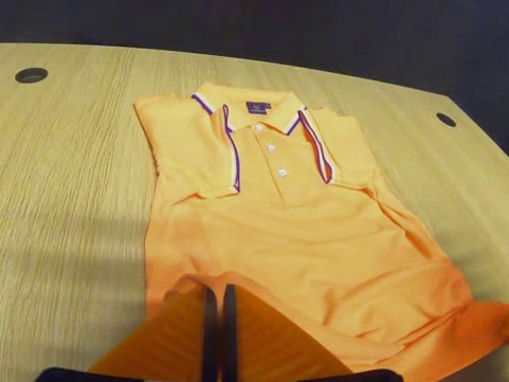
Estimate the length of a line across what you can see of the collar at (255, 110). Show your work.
True span ≈ 16.0 cm
Edges: (198, 103), (300, 116)
Span in the image = √((300 - 198)² + (116 - 103)²) = 103 px
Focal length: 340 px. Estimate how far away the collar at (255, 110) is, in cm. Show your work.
Distance = focal length · true span / span in the image = 340 · 16.0 / 103 = 52.8 cm
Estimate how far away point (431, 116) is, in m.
0.65
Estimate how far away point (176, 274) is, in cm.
27.2
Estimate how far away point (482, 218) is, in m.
0.40
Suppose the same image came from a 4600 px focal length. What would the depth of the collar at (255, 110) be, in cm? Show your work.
Distance = focal length · true span / span in the image = 4600 · 16.0 / 103 = 714.6 cm
